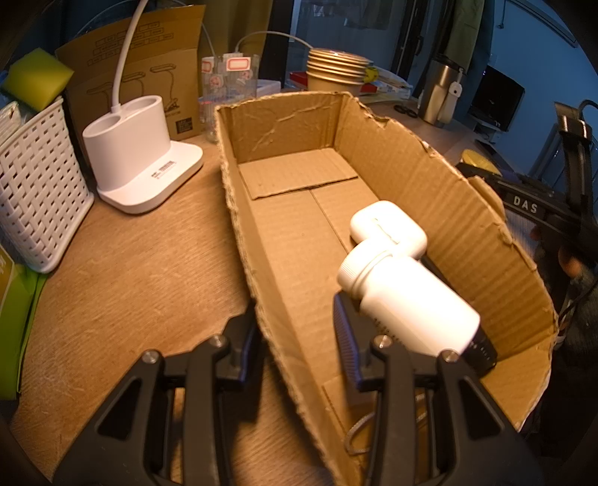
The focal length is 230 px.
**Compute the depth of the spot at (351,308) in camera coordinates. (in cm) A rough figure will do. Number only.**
10

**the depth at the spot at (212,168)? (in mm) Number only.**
204

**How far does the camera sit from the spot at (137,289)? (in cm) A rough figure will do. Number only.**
12

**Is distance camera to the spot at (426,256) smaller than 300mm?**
yes

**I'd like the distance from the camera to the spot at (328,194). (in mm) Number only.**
187

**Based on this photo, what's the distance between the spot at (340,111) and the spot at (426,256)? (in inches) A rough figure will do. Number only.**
6

